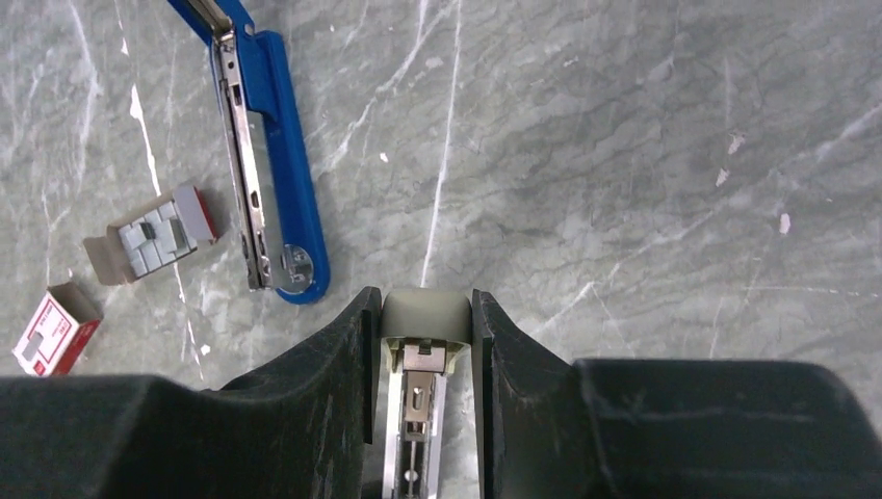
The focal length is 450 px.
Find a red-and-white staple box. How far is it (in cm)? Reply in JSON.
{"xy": [54, 331], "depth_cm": 31.4}
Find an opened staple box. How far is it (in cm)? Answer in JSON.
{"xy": [154, 235], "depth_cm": 28.9}
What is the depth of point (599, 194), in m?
0.21
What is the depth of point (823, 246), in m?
0.19
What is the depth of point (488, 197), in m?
0.23
